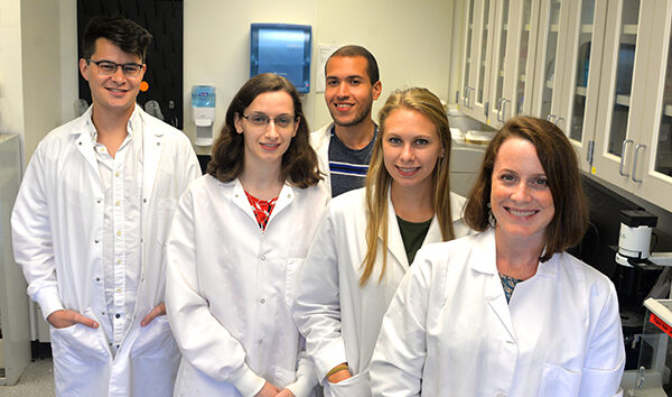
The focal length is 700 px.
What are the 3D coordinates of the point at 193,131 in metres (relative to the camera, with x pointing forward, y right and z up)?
(4.09, -0.83, 0.39)

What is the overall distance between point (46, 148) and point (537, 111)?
165 centimetres

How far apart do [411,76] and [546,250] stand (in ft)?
9.37

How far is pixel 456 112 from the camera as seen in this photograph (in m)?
3.82

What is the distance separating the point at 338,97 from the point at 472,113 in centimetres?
139

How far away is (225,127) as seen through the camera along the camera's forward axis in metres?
1.92

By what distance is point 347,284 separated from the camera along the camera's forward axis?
1714mm

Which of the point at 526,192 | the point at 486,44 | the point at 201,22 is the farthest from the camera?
the point at 201,22

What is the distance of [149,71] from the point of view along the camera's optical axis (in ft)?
13.0

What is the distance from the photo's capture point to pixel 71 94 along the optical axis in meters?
3.87

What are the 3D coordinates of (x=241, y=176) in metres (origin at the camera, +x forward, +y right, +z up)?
(1.90, -0.25, 0.06)

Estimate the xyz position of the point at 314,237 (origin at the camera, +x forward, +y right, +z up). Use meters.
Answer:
(1.84, -0.06, -0.10)

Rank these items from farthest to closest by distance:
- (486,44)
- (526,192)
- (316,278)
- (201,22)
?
(201,22)
(486,44)
(316,278)
(526,192)

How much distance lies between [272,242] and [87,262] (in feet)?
2.03

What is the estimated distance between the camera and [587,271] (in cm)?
140

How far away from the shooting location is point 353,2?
4.01 metres

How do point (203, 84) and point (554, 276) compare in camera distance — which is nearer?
point (554, 276)

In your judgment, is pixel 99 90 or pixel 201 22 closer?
pixel 99 90

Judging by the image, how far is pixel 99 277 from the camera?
81.8 inches

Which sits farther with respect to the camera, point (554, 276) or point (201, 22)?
point (201, 22)

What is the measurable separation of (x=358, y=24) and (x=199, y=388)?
2.69 m

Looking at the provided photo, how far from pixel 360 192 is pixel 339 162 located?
1.75 feet

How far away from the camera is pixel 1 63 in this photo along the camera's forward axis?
2.95m
